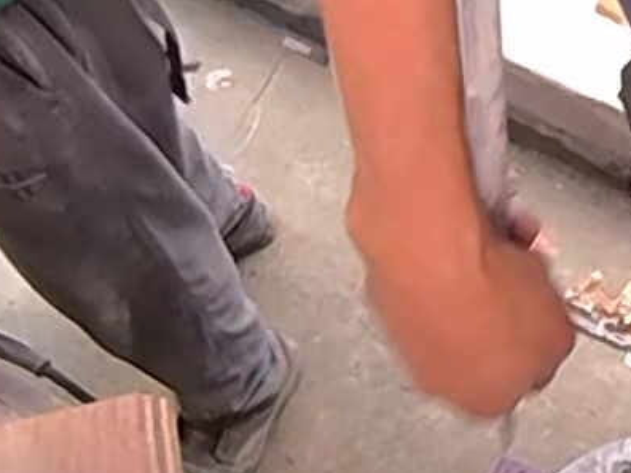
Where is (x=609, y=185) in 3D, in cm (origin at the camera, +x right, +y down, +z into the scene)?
(43.6, -7.6, 145.5)

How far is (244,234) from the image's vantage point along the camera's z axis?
1471mm

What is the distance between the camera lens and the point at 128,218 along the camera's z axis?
898 millimetres

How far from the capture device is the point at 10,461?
0.568 meters

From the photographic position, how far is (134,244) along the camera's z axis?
3.047 feet

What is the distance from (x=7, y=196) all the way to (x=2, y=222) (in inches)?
1.51

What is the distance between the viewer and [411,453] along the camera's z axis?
4.381 ft

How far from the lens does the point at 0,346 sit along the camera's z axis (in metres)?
0.590

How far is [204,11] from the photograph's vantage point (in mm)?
1724

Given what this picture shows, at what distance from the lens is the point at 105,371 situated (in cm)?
148.4

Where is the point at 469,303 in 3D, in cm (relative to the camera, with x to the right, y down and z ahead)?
(6.0, 2.6, 38.3)

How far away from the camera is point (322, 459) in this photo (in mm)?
1361

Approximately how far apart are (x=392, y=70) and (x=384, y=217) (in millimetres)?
56

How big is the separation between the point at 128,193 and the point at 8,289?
76.4 cm

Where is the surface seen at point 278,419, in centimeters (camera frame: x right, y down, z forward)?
(-4.8, 25.0, 136.8)

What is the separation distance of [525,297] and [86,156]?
0.506 m
